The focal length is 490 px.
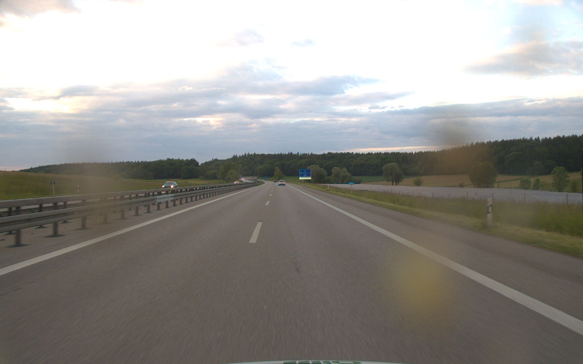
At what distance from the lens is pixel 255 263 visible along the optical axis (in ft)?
30.3

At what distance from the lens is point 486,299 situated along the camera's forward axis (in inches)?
257

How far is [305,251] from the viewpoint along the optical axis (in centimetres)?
1094

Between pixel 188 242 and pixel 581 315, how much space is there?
29.7ft

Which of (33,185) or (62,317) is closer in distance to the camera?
(62,317)

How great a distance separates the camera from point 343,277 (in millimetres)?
7948

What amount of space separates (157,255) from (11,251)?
3899 millimetres

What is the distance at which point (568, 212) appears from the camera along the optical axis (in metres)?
15.6

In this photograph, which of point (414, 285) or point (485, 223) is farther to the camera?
point (485, 223)

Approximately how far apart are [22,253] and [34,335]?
6713mm

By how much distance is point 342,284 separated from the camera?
7.53 meters

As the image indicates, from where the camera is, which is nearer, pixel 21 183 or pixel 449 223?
pixel 449 223

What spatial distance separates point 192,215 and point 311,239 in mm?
9699

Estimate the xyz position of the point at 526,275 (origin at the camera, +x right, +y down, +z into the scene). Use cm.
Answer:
(385, 155, 821)

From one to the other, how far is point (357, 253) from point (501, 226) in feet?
23.9

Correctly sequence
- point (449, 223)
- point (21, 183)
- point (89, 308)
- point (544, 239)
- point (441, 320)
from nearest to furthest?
point (441, 320) < point (89, 308) < point (544, 239) < point (449, 223) < point (21, 183)

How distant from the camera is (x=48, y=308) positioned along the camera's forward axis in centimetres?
593

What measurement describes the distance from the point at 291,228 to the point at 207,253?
19.2 ft

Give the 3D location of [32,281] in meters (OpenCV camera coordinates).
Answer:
(-4.04, 1.50, 7.50)

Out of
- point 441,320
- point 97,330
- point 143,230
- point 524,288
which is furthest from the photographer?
point 143,230

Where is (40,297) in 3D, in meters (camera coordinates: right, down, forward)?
(-3.35, 1.48, 6.42)

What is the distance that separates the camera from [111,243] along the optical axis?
12.0 meters

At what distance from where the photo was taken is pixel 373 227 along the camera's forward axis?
54.6 feet
